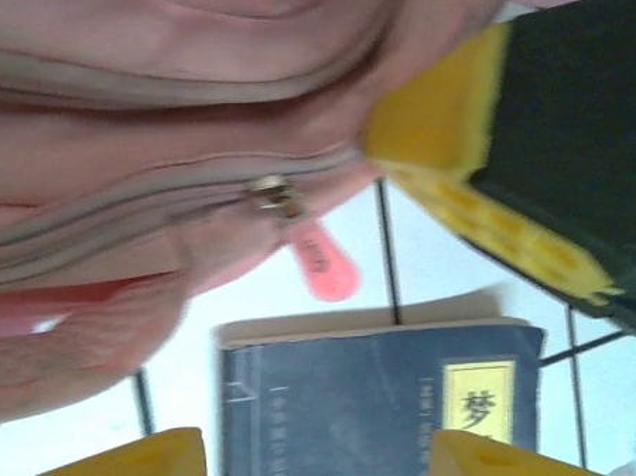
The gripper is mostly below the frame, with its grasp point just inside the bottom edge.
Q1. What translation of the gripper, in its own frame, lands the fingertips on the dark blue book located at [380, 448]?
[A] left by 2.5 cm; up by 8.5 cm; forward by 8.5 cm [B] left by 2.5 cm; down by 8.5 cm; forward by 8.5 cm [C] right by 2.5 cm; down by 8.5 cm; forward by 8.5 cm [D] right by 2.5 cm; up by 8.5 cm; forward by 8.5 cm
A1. [C]

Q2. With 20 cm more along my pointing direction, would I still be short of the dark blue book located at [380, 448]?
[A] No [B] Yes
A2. [A]

